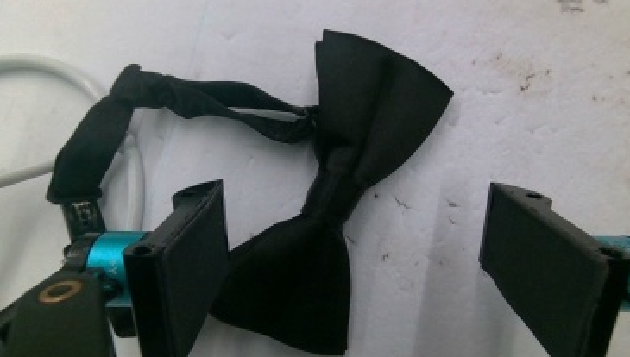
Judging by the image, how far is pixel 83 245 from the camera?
0.07 meters

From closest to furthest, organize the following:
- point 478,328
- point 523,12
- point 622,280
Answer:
point 622,280
point 478,328
point 523,12

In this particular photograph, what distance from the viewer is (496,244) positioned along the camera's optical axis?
90 mm

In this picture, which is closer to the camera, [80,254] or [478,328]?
[80,254]

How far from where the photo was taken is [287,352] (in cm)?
12.0

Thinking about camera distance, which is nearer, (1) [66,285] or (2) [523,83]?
(1) [66,285]

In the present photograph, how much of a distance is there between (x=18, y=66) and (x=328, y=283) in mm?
165

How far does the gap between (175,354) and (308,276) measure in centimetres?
5.1

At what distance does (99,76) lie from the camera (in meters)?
0.16

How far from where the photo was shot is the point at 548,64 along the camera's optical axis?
128mm

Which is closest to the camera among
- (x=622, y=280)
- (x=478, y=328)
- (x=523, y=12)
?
(x=622, y=280)

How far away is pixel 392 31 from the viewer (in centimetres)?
14.0

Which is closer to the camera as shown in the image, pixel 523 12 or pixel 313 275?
pixel 313 275

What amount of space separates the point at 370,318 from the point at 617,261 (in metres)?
0.07

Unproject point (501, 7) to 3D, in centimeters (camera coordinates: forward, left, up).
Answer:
(13.5, -6.7, 6.2)

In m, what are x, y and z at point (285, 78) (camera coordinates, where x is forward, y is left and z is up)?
(0.143, 0.011, 0.038)

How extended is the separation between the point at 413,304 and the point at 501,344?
0.03 meters

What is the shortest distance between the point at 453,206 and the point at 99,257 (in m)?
0.10

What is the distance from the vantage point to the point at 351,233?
0.13m

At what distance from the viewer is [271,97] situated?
0.410 ft

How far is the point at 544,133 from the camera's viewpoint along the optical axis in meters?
0.12

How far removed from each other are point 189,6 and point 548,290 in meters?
0.16

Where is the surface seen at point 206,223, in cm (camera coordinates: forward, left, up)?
(8.4, 2.4, -1.0)
